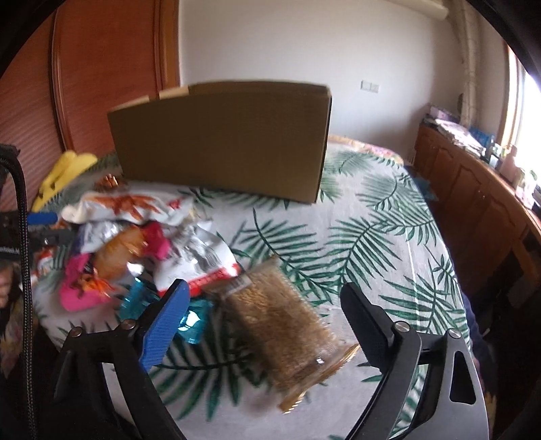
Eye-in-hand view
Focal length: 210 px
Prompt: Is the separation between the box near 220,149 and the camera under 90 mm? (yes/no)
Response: no

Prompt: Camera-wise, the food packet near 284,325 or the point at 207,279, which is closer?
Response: food packet near 284,325

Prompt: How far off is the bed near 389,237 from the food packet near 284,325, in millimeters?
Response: 155

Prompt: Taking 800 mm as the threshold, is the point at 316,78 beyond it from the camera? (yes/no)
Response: yes

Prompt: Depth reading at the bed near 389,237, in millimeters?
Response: 196

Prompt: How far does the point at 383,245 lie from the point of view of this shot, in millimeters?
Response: 187

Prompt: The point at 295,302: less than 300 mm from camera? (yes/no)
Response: yes

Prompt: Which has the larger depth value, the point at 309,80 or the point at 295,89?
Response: point at 309,80

